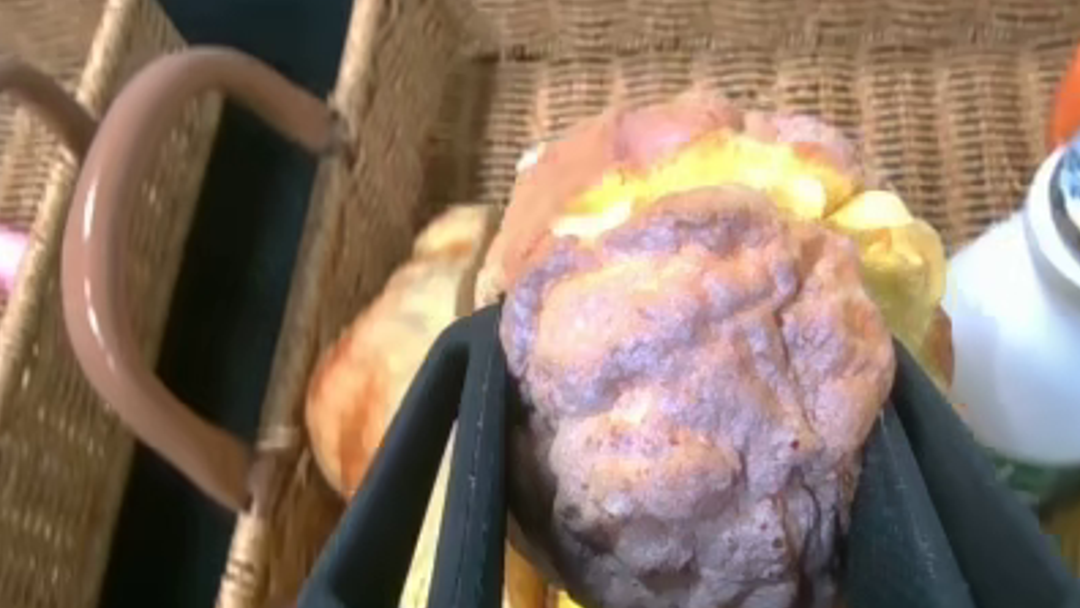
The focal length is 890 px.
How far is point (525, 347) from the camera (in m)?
0.102
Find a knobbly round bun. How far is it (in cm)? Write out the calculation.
Pixel: (696, 342)
Edges: (516, 429), (878, 407)
Size in pixels = sqrt((878 - 516)^2 + (429 - 407)^2) = 363 px
True size: about 4.0 cm
Depth = focal length * true size / size in pixels = 890 * 4.0 / 363 = 9.8 cm
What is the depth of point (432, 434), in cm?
10.0
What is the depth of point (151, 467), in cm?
30.1
